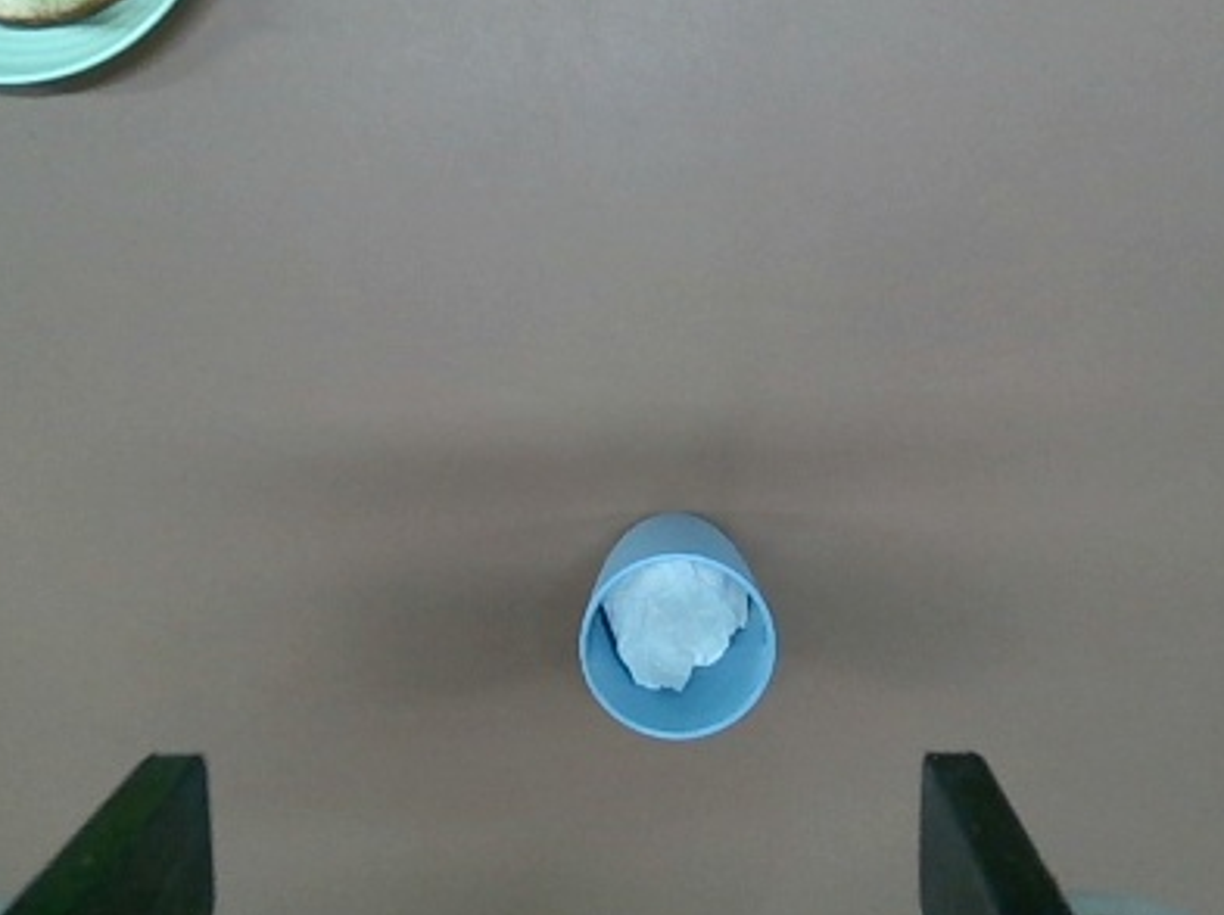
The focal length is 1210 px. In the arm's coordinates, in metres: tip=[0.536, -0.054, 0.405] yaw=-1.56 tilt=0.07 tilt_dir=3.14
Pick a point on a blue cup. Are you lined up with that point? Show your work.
Blue cup: at (730, 686)
Spot straight below the gripper: (624, 321)
Offset right in the picture ≈ 0.044 m
Offset up in the picture ≈ -0.149 m
Picture right, in the arm's axes = (cos(yaw), sin(yaw)) = (cos(-1.56), sin(-1.56)) = (0.011, -1.000)
Picture up, in the arm's axes = (-sin(yaw), cos(yaw)) = (1.000, 0.011)
Move = offset right × picture right + offset up × picture up = 0.044 × (0.011, -1.000) + (-0.149) × (1.000, 0.011) = (-0.149, -0.046) m
New position = tip + move = (0.536, -0.054) + (-0.149, -0.046) = (0.387, -0.100) m
Length of the move = √((-0.149)² + (-0.046)²) = 0.156 m
Lined up (within 0.02 m)? 0.156 ≥ 0.02, so no
